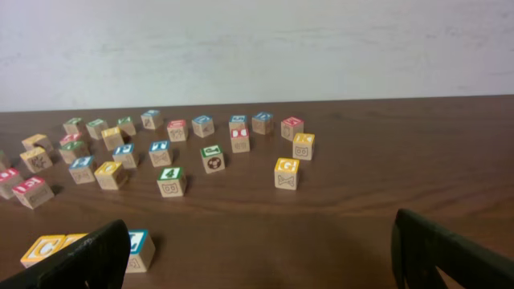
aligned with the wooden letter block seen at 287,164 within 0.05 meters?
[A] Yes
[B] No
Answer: B
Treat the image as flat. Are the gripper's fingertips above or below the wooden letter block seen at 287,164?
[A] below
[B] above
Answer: A
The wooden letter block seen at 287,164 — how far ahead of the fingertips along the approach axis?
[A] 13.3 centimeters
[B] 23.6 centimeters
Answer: B
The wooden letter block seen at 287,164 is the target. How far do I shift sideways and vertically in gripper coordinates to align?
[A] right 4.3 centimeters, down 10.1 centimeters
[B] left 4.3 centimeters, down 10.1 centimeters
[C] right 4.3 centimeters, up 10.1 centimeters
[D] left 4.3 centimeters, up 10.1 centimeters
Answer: A
